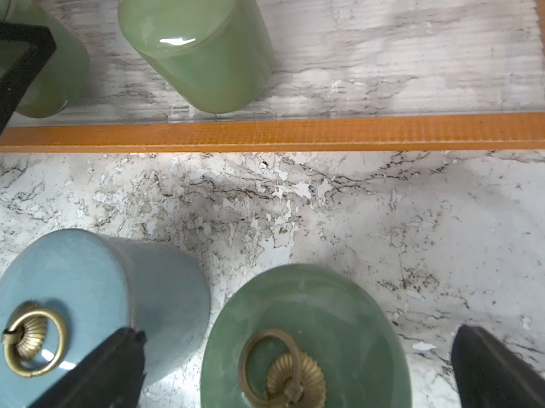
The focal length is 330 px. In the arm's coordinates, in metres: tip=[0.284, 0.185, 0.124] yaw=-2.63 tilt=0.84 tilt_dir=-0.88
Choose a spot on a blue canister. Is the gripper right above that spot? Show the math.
Blue canister: at (85, 284)
Spot straight below the gripper: (303, 340)
Error right in the image ≈ -0.094 m
Error up in the image ≈ 0.016 m
Image right, in the arm's axes = (cos(yaw), sin(yaw)) = (cos(-2.63), sin(-2.63)) = (-0.872, -0.490)
Image up, in the arm's axes = (-sin(yaw), cos(yaw)) = (0.490, -0.872)
Move = error right · image right + error up · image up = -0.094 · (-0.872, -0.490) + 0.016 · (0.490, -0.872) = (0.090, 0.032) m
Target = tip + move = (0.284, 0.185) + (0.090, 0.032) = (0.374, 0.217) m
Distance to move = √(0.090² + 0.032²) = 0.096 m
Lined up (within 0.02 m)? 0.096 ≥ 0.02, so no
